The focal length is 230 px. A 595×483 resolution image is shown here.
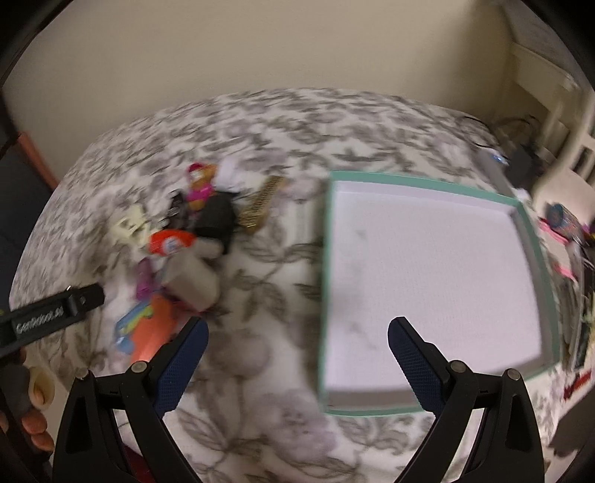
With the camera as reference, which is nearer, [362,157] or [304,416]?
[304,416]

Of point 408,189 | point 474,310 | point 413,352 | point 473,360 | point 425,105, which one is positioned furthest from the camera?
point 425,105

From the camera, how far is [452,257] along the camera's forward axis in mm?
204

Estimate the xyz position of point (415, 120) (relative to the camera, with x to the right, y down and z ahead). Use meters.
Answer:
(0.228, -0.258, 0.338)

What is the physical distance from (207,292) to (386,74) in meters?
0.569

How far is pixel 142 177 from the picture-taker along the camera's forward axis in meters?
0.321

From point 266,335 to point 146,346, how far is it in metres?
0.107

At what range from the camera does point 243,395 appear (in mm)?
164

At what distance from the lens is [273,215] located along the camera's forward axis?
250 mm

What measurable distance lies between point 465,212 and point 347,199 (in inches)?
6.28

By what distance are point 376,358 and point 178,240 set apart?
0.206m

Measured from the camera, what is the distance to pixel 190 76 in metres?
0.415

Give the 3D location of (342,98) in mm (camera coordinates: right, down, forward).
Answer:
(96, -326, 386)

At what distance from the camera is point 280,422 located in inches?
5.94

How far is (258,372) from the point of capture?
0.571ft

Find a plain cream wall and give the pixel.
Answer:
[260, 48]

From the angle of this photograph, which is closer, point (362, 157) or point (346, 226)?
point (346, 226)

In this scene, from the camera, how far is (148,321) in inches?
6.41
